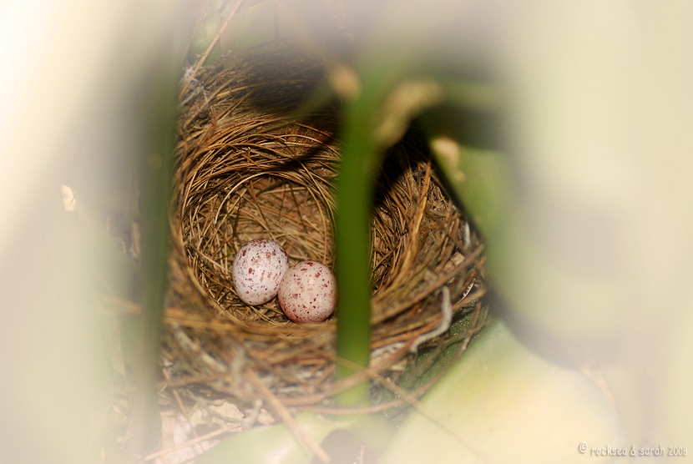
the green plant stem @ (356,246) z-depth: 127 millimetres
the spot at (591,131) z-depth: 121 millimetres
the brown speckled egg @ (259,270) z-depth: 180 millimetres
